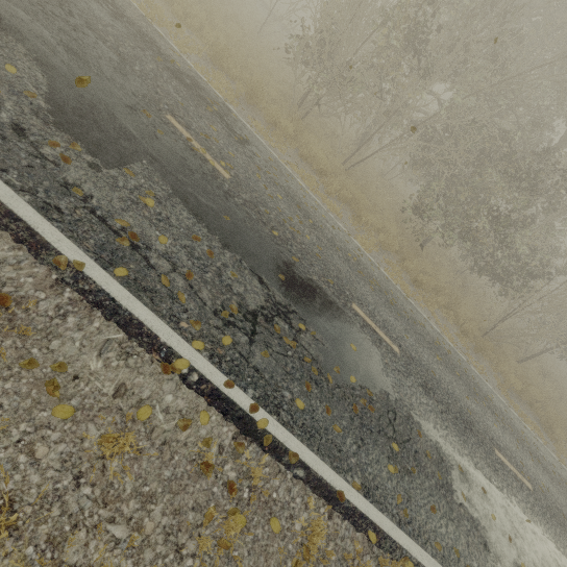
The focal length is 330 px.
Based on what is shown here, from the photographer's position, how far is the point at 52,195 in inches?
142

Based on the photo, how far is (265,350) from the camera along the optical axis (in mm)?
4324

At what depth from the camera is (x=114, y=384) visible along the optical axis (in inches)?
119

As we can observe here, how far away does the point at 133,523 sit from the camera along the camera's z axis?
249 centimetres

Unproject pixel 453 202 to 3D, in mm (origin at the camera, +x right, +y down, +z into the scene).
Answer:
(7582, -3546, 14933)

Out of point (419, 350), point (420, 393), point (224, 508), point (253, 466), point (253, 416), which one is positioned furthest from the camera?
point (419, 350)

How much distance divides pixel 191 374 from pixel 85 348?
1016mm

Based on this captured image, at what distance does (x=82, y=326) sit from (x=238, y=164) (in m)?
5.02

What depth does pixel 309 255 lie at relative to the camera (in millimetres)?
6831

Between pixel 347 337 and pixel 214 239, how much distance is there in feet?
9.45

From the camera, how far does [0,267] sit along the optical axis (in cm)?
297

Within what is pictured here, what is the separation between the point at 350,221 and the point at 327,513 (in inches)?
357

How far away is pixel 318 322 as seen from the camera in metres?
5.57

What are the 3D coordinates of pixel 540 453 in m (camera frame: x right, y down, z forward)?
(8.08, 5.37, 10.09)

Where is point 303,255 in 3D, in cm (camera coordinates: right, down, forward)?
(41, -53, 666)

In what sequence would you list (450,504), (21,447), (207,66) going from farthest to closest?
(207,66), (450,504), (21,447)

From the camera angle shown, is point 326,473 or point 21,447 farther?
point 326,473

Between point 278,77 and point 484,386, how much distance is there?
52.3 ft

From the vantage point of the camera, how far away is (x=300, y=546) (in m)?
3.27

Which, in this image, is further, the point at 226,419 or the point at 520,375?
the point at 520,375

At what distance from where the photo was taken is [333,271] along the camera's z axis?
7210 mm

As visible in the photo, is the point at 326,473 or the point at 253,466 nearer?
the point at 253,466

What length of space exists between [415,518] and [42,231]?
571cm
